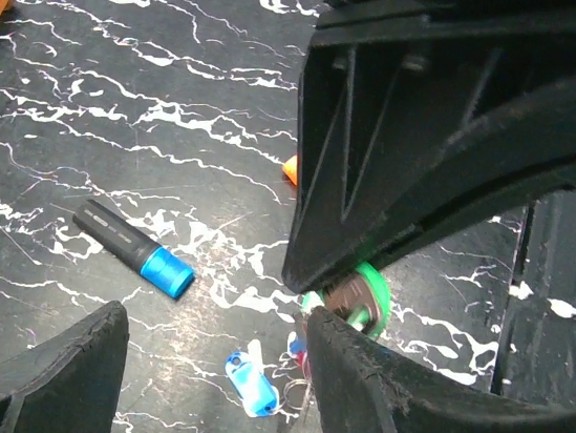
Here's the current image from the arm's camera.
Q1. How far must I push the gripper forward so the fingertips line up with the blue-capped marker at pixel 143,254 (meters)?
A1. 0.14 meters.

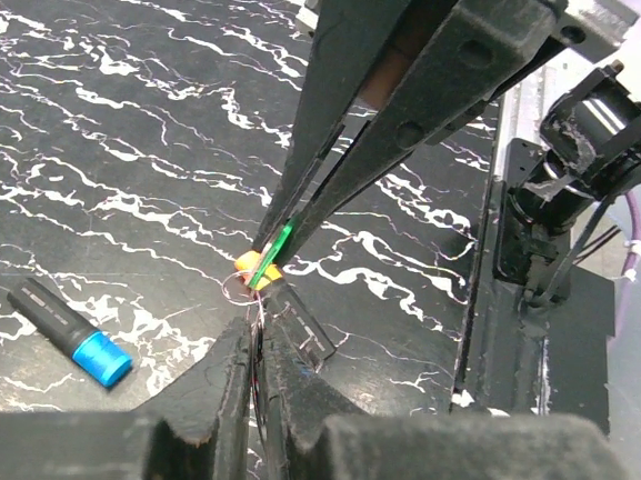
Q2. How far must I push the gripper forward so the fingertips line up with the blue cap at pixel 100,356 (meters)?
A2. 0.08 meters.

